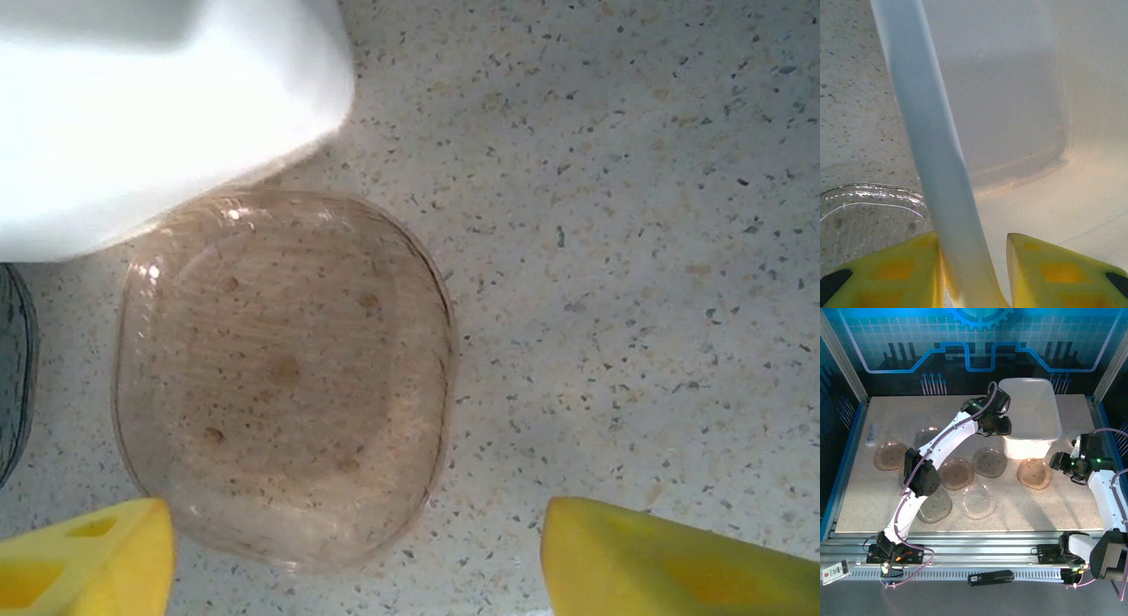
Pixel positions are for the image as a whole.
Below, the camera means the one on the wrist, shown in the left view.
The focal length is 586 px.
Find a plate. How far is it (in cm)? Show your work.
Location: (287, 379)
Opposite edges: (257, 558), (310, 193)
Span in pixels = sqrt((310 - 257)**2 + (558 - 193)**2) = 369 px
Real span ~ 15.5 cm
Depth = focal length * real span / span in pixels = 586 * 15.5 / 369 = 24.6 cm
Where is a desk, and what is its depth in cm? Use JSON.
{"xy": [644, 171], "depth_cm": 19.8}
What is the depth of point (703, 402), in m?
0.192
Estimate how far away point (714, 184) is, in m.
0.191
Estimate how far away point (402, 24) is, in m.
0.226
